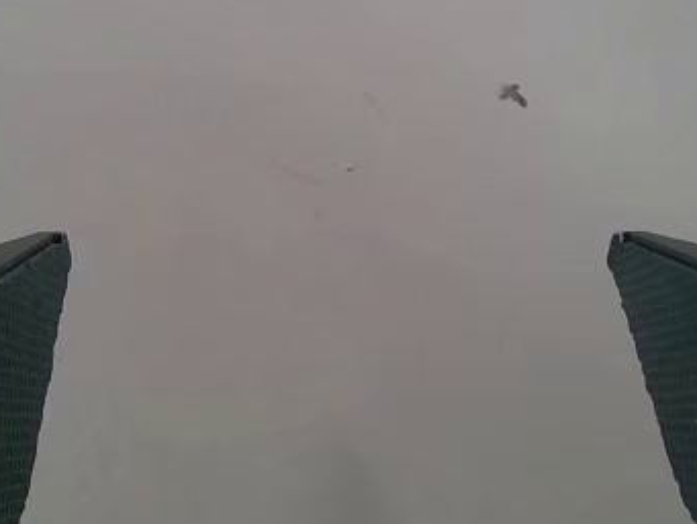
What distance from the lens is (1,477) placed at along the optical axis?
0.250 feet

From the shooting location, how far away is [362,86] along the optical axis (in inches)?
9.02

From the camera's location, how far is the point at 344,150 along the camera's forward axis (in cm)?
21.4

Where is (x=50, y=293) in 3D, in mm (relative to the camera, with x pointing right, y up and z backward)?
(-36, -4, -94)

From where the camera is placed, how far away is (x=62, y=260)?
9.8cm

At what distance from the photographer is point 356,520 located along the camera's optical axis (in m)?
0.140

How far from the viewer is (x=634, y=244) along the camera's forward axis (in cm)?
10.3

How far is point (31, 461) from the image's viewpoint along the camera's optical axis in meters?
0.087

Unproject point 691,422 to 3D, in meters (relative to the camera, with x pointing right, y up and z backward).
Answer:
(0.036, -0.017, -0.091)

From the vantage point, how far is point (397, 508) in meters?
0.140

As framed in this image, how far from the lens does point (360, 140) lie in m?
0.217
